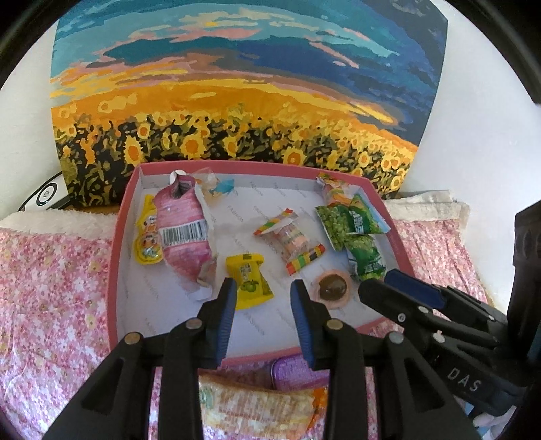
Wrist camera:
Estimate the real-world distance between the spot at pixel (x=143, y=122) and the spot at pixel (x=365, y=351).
~0.229 m
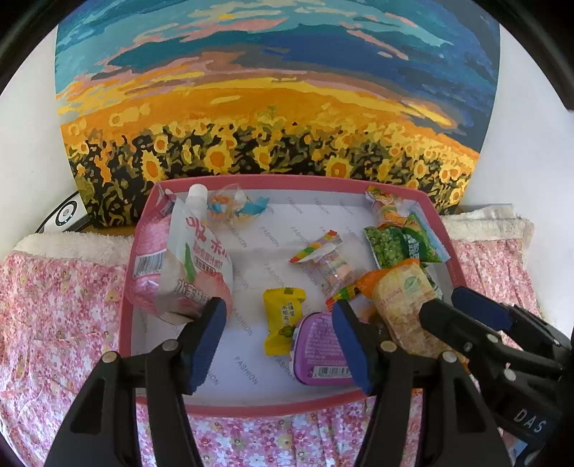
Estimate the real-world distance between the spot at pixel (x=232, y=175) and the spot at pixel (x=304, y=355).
~0.148 m
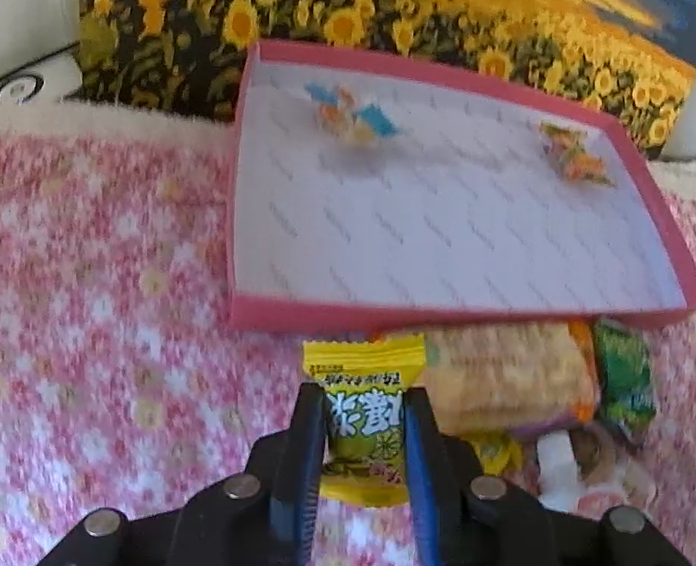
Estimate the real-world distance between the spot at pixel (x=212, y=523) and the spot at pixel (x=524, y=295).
~0.203 m
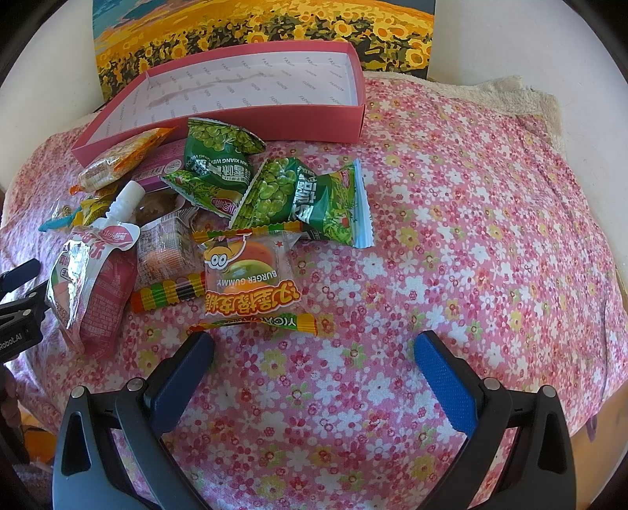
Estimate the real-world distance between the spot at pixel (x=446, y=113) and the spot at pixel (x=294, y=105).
~0.153 m
